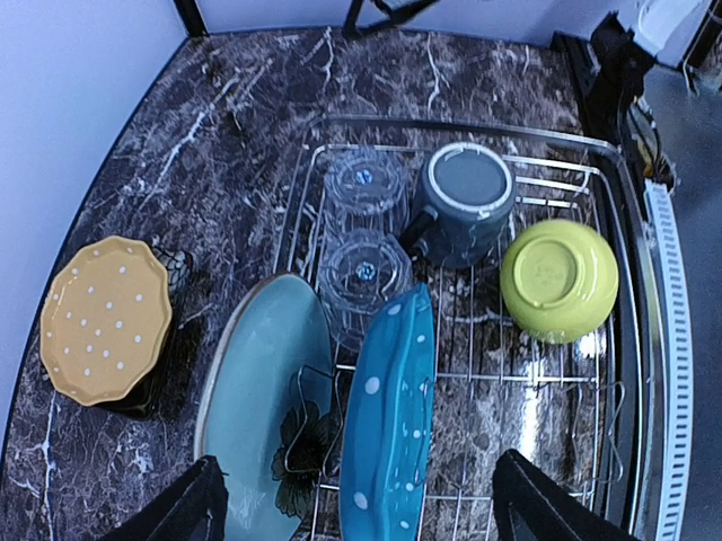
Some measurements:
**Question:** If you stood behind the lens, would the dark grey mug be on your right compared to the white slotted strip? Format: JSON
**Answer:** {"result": "no"}

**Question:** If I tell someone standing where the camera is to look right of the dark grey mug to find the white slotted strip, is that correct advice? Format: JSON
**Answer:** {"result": "yes"}

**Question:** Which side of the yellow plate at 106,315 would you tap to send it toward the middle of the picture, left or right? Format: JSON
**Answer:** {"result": "left"}

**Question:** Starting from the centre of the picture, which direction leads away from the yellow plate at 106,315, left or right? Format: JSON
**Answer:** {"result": "right"}

